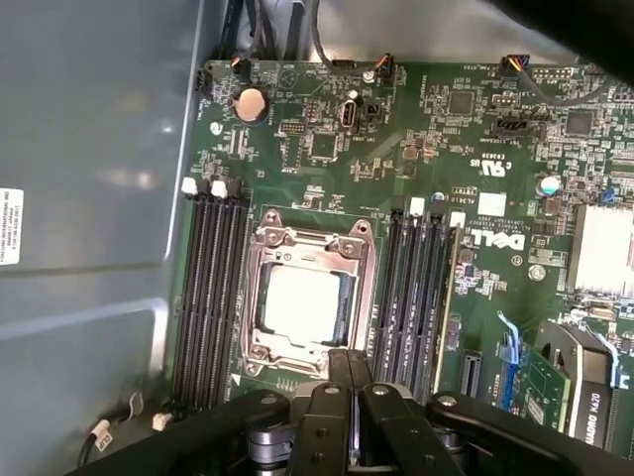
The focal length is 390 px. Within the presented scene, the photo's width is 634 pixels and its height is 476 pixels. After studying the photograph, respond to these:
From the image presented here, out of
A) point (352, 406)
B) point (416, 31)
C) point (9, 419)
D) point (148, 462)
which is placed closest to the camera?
point (148, 462)

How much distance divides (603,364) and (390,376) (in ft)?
0.348

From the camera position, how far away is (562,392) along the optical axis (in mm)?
137

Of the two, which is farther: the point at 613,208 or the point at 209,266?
the point at 209,266

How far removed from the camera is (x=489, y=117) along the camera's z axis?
0.206 meters

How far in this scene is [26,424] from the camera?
0.570 feet

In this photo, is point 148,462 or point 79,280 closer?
point 148,462

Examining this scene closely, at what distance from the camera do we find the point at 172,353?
0.252m

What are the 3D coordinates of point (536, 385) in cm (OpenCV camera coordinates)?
(9.1, 5.9, 16.1)

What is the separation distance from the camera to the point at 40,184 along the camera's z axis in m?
0.162

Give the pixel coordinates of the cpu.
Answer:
(300, 305)

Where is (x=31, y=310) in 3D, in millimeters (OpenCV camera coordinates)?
(-123, 29, 166)

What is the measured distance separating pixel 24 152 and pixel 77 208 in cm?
3.4

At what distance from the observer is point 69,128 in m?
0.171

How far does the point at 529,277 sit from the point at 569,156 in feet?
0.211

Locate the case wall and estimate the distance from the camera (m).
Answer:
(89, 149), 0.182 m

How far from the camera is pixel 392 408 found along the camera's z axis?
104 millimetres

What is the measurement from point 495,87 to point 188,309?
0.722ft

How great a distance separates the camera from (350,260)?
218 mm
